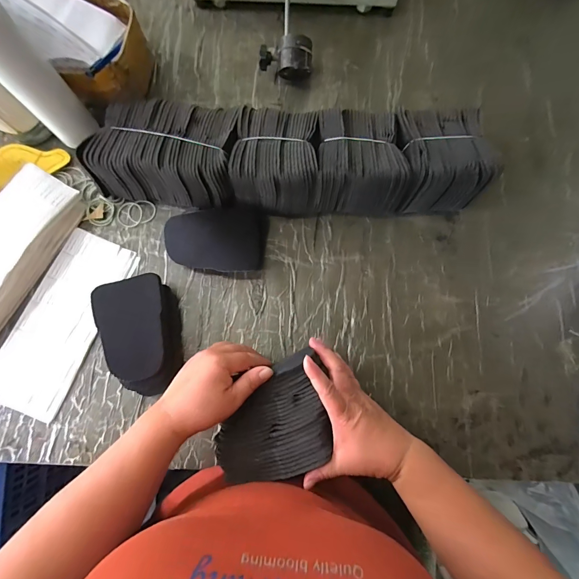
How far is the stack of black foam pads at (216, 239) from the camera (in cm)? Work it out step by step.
Opposite edges: (164, 239), (266, 239)
Actual span: about 15.1 cm
Span in pixels = 266 - 164 = 102 px
Focal length: about 320 px
Distance = focal length * actual span / span in pixels = 320 * 15.1 / 102 = 47.4 cm
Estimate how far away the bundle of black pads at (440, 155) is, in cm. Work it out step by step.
Opposite edges: (432, 110), (432, 214)
Actual span: about 15.2 cm
Span in pixels = 214 - 110 = 104 px
Distance = focal length * actual span / span in pixels = 320 * 15.2 / 104 = 46.8 cm
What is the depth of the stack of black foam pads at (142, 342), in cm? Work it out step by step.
Opposite edges: (145, 273), (146, 397)
Actual span: about 17.2 cm
Span in pixels = sqrt((146 - 145)^2 + (397 - 273)^2) = 124 px
Distance = focal length * actual span / span in pixels = 320 * 17.2 / 124 = 44.4 cm
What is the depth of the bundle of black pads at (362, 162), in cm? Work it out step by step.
Opposite edges: (360, 111), (360, 214)
Actual span: about 15.4 cm
Span in pixels = 214 - 111 = 103 px
Distance = focal length * actual span / span in pixels = 320 * 15.4 / 103 = 47.8 cm
